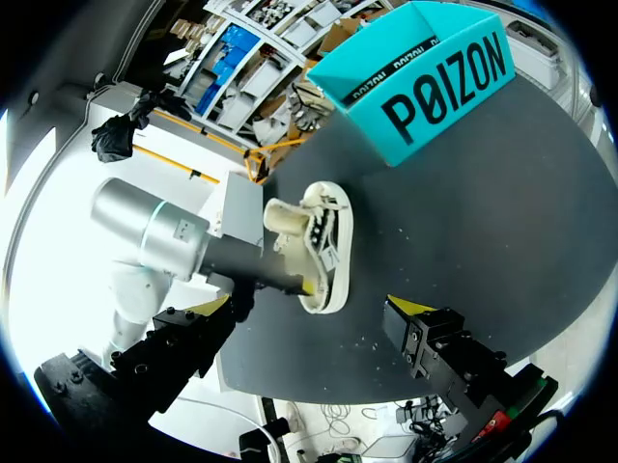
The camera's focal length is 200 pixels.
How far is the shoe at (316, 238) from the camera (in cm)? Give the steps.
True size ≈ 20.6 cm
Edge pixels: (302, 200), (341, 306)
Size in pixels = √((341 − 302)² + (306 − 200)²) = 113 px
Depth = focal length × true size / size in pixels = 200 × 20.6 / 113 = 36.5 cm
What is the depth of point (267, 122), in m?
2.288
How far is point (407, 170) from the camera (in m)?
0.326
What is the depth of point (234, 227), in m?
0.535
